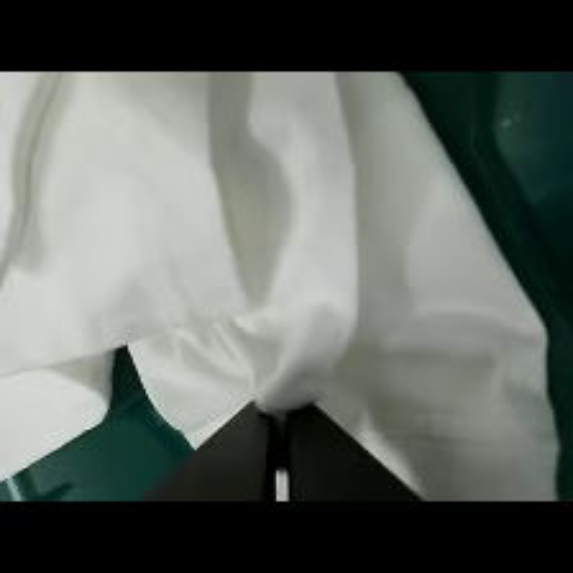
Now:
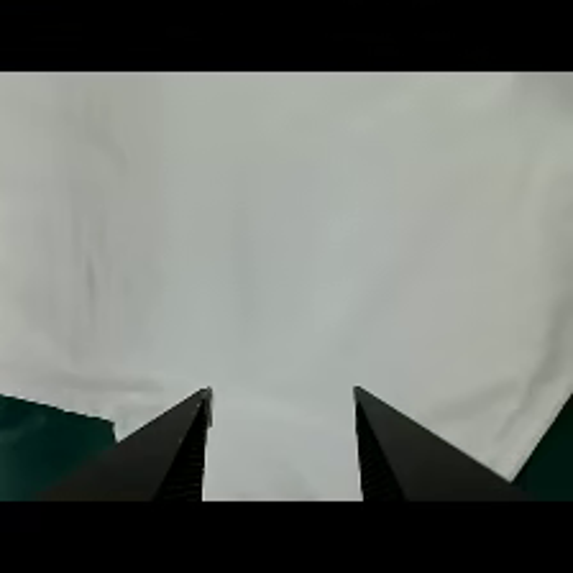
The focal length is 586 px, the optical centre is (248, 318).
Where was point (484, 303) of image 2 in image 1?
out of view
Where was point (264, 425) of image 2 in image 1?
out of view
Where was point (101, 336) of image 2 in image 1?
out of view
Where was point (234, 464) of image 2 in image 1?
out of view
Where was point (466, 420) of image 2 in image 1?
out of view
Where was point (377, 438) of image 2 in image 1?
on the gripper
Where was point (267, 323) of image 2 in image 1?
out of view
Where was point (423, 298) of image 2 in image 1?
out of view
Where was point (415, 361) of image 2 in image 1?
out of view
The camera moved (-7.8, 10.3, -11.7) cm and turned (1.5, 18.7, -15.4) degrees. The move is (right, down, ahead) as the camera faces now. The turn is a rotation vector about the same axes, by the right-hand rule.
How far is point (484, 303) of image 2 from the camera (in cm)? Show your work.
Match in image 1: out of view, so can't triangulate
Depth by eye ≈ 29.4 cm
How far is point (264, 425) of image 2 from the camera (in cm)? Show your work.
Match in image 1: out of view, so can't triangulate
Depth by eye ≈ 35.7 cm
